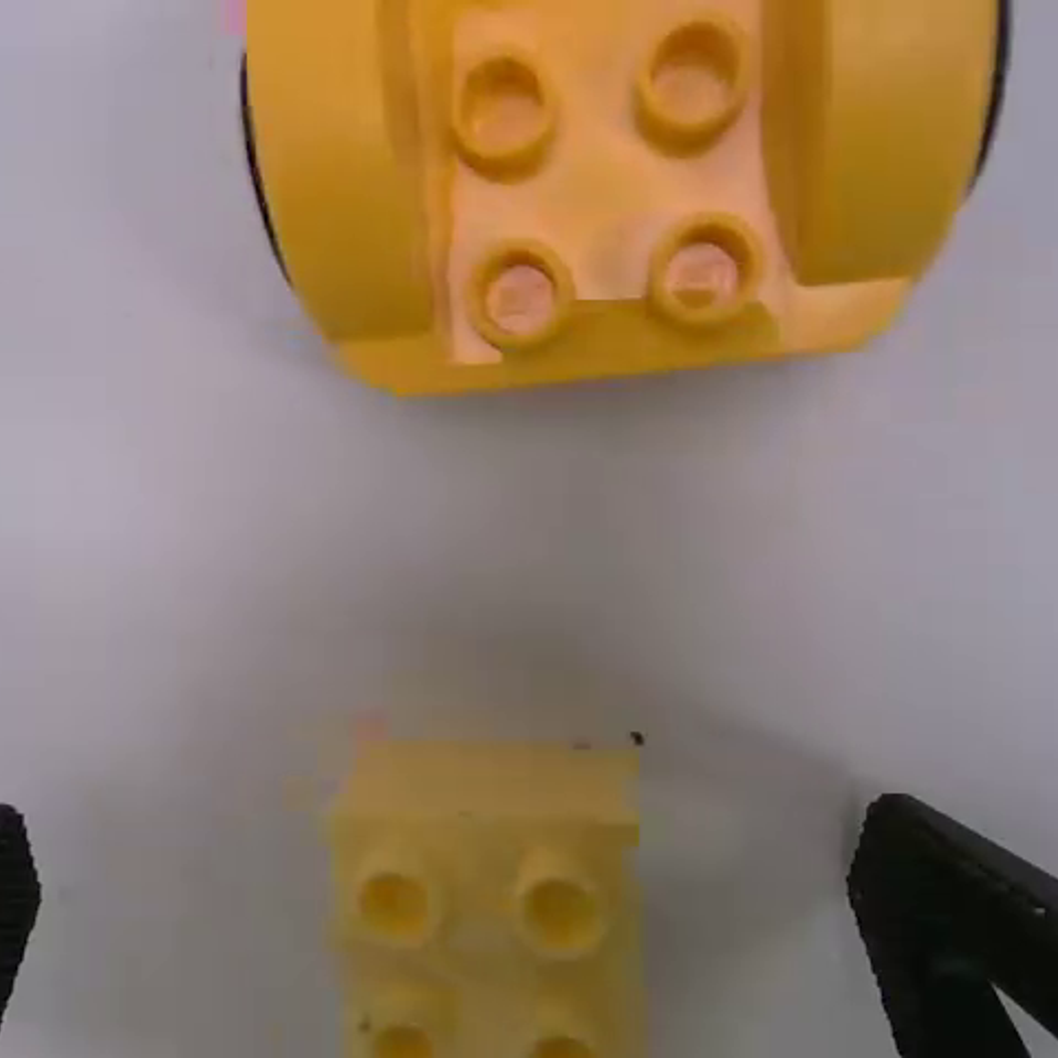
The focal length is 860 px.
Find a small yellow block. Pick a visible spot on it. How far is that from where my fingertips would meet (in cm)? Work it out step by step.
Where the fingertips would meet: pixel (446, 849), depth ≈ 9.5 cm
Small yellow block: pixel (479, 871), depth ≈ 8.6 cm
Forward = object depth − fingertip depth = 8.6 − 9.5 = -0.9 cm
Right of the fingertips ≈ 0.3 cm
Down from the fingertips ≈ -0.1 cm
Straight-line distance = √(forward² + right² + down²) = √((-0.9)² + 0.3² + (-0.1)²) = 1.0 cm
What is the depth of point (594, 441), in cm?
9.9
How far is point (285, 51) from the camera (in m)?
0.067
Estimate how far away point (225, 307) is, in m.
0.104
